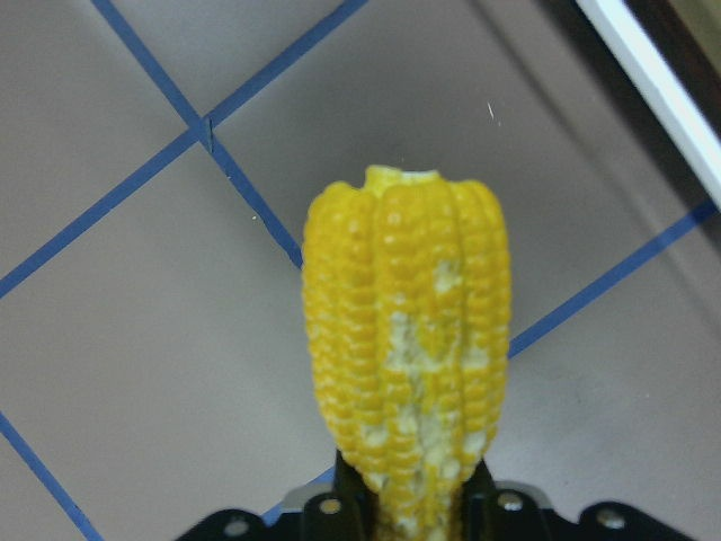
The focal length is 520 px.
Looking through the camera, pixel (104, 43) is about 0.337m away.
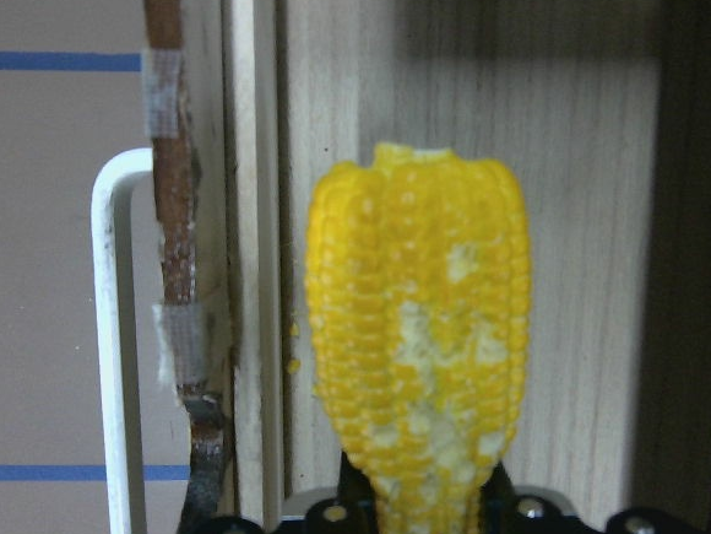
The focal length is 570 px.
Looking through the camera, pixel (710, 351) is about 0.214m away.
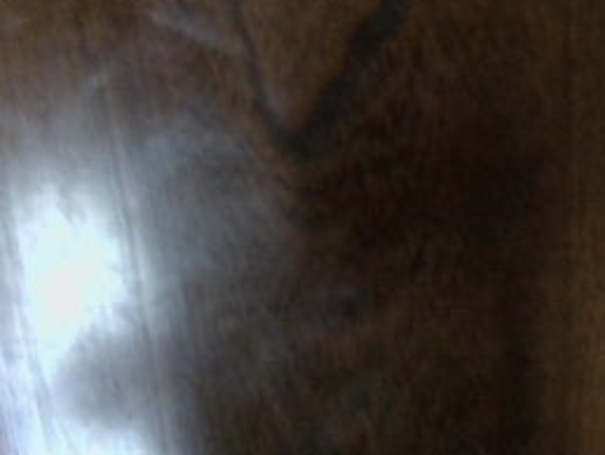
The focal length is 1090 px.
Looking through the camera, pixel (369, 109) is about 0.271m away.
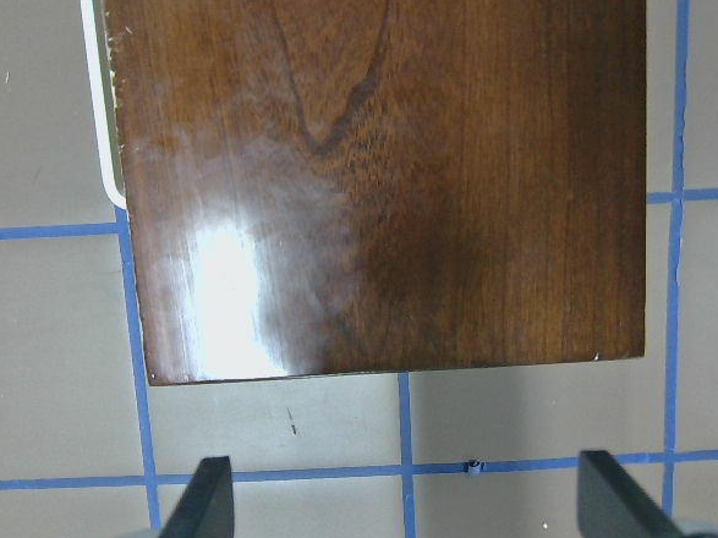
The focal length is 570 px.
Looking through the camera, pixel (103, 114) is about 0.329m away.
